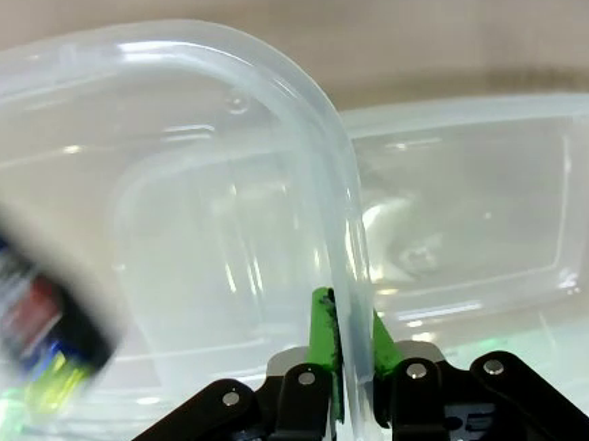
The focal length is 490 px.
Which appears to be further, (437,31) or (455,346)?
(455,346)

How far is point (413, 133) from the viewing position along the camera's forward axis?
0.31m

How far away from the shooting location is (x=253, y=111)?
0.29 meters

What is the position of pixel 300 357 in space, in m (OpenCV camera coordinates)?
(0.001, 0.033, 0.117)

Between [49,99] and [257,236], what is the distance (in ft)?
0.55

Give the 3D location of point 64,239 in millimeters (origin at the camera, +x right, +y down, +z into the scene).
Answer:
(-169, 15, 334)

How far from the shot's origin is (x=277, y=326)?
35.9cm

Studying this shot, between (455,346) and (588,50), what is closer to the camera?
(588,50)

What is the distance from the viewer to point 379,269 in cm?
35.4

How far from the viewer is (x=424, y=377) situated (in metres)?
0.10

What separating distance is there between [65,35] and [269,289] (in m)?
0.23

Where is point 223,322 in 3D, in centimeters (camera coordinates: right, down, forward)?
(-5.4, 7.5, 35.9)

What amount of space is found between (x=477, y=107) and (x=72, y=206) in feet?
0.92

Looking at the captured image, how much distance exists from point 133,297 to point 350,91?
0.21 meters

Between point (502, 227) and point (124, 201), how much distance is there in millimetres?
268

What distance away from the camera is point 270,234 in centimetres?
32.7

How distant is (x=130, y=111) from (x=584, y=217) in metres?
0.33

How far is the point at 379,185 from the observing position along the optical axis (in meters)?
0.33

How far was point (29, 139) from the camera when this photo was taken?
30.3cm

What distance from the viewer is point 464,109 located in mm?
295
